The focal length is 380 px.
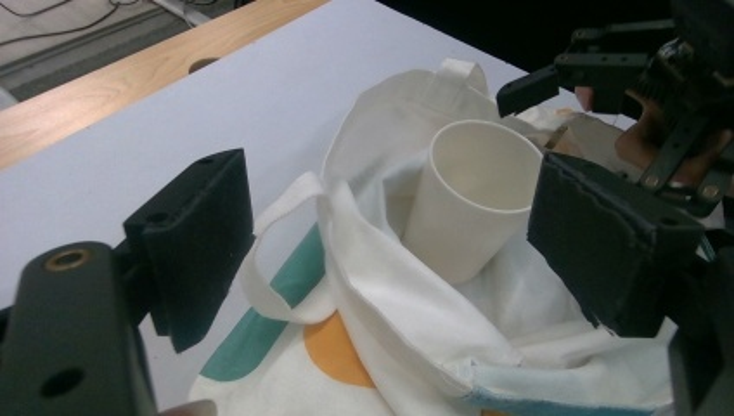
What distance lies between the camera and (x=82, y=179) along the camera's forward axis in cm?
30.0

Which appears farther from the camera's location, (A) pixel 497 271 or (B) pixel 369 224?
(A) pixel 497 271

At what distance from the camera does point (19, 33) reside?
1.447 metres

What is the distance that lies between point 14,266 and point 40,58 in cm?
161.0

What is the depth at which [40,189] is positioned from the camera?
0.290m

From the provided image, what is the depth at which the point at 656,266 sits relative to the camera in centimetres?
6.8

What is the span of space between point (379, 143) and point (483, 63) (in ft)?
0.795

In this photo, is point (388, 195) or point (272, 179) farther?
point (272, 179)

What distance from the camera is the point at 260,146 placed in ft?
1.132

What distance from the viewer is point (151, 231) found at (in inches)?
2.71

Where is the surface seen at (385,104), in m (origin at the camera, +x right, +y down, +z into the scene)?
(0.014, -0.080, 0.291)

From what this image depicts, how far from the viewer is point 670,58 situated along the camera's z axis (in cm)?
20.1

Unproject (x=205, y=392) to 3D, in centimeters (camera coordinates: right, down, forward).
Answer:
(-8.8, 10.0, 20.3)

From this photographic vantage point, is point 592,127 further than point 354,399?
Yes

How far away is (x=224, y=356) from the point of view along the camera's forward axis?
21.6 cm

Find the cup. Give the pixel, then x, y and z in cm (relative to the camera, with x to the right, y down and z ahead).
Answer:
[471,189], at (7.2, -1.3, 26.1)

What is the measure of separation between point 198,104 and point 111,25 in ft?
5.391

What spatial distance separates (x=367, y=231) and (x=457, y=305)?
0.212 ft
